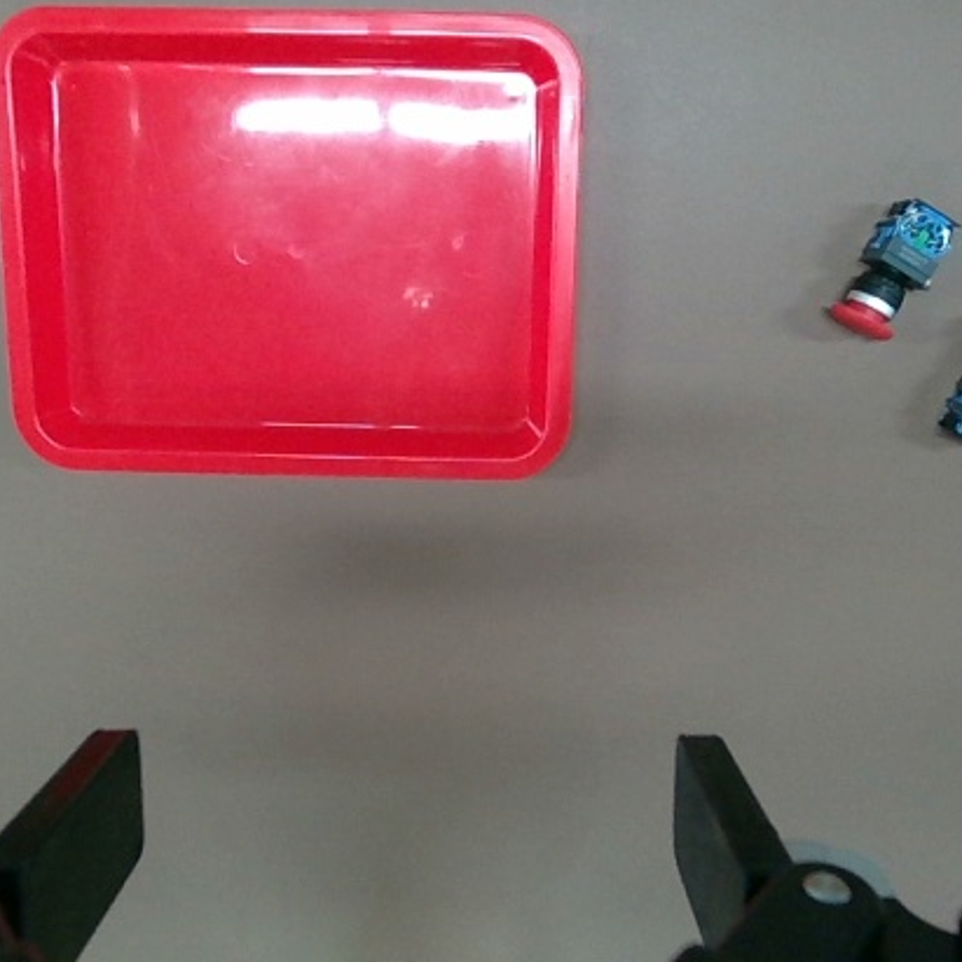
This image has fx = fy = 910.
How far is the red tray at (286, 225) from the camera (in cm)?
52.6
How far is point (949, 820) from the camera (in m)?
0.620
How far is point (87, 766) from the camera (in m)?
0.134
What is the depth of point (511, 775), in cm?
61.5
